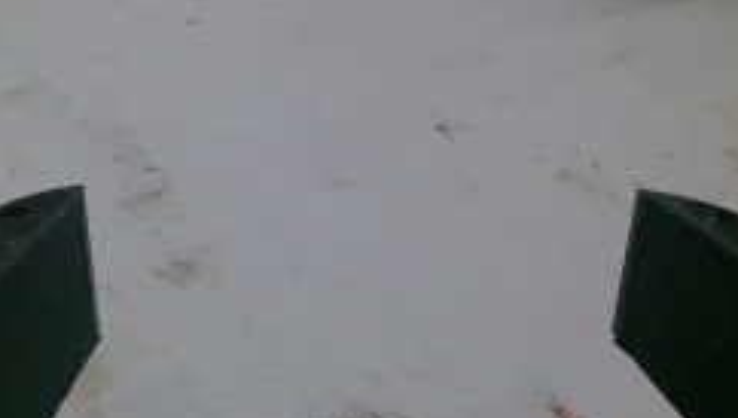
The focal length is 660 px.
Pixel x=709, y=209: more than 67 mm from the lens or not?
Yes.
Farther one, pixel x=702, y=4 or pixel x=641, y=346?
Pixel x=702, y=4.
How far off is pixel x=361, y=260 from whoever took this picture? No need to be exact.
198 mm.
